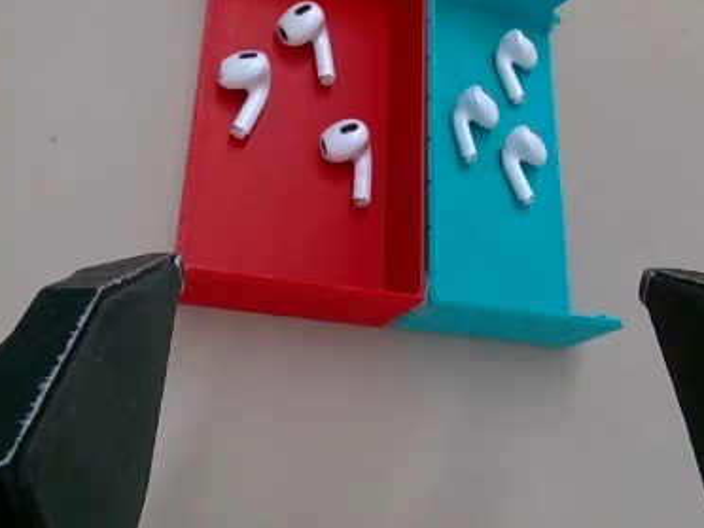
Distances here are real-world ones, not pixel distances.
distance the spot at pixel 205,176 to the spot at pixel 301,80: 5.5 cm
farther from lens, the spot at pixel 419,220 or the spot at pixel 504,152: The spot at pixel 504,152
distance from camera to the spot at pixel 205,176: 25.0 cm
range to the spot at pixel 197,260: 24.0 cm
